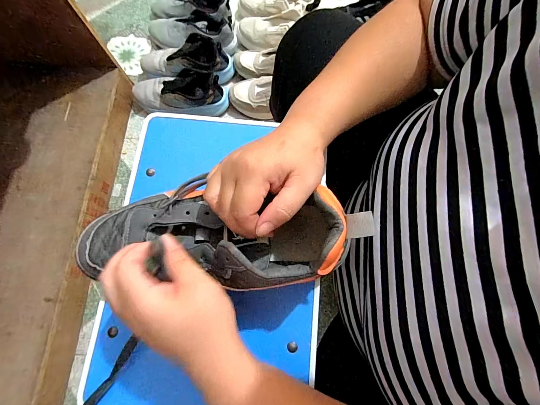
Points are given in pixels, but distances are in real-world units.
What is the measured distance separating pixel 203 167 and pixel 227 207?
0.563 feet

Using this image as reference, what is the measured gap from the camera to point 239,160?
21.6 cm

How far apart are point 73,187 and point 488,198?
2.669ft

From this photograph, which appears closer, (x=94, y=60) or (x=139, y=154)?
(x=139, y=154)

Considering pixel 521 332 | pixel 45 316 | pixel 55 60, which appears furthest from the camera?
pixel 55 60

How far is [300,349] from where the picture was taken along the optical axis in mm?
286

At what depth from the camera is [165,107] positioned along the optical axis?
0.812 meters

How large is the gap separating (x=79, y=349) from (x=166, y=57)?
831 mm

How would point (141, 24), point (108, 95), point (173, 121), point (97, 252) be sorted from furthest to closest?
point (141, 24)
point (108, 95)
point (173, 121)
point (97, 252)

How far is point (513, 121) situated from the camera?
185 mm

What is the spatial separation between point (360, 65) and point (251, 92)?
0.581 meters

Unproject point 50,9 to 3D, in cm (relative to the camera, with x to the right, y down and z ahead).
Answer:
(-46.7, -40.9, 57.0)

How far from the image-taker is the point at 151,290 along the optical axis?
187 millimetres

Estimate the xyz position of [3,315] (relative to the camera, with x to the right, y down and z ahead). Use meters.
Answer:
(-0.586, 0.250, 0.590)

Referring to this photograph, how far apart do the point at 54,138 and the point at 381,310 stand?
0.851 m

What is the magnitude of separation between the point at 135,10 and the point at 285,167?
109.2 centimetres

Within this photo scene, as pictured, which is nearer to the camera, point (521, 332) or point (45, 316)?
point (521, 332)

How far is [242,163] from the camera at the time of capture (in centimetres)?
21.2

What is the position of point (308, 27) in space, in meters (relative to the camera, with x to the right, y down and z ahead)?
(0.052, -0.238, 0.365)

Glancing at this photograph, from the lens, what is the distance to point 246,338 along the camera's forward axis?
28.7cm

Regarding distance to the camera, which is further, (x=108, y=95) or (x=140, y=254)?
(x=108, y=95)

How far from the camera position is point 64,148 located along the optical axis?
699 millimetres

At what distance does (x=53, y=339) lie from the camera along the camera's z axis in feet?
1.984
